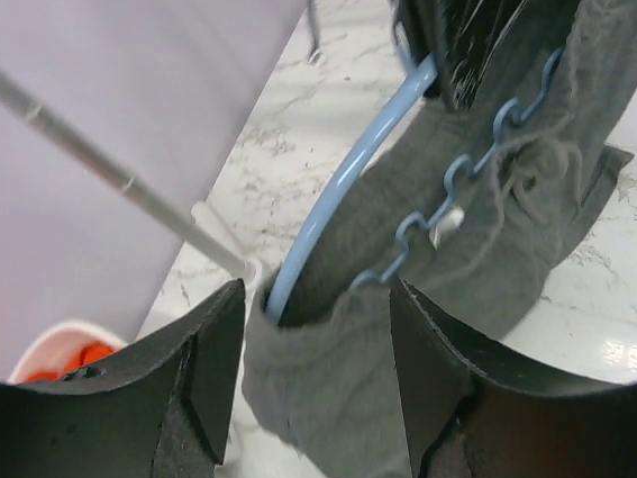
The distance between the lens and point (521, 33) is 25 centimeters.
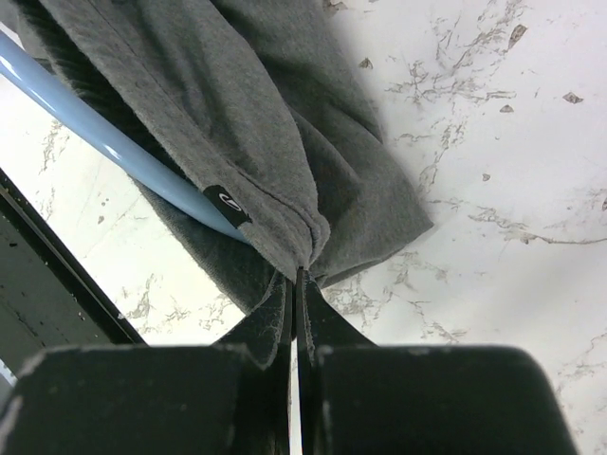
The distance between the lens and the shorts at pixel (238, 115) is 18 centimeters.
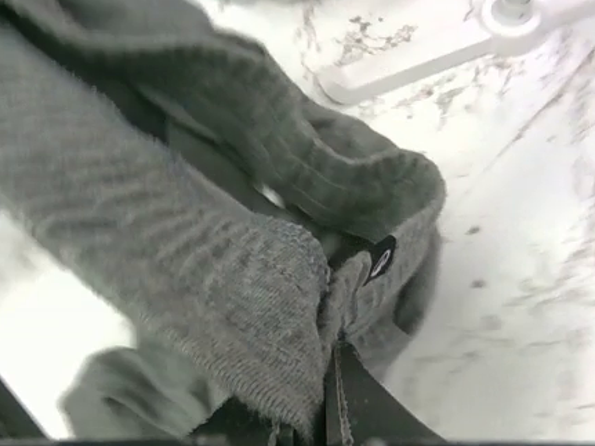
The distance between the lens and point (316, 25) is 56 centimeters.
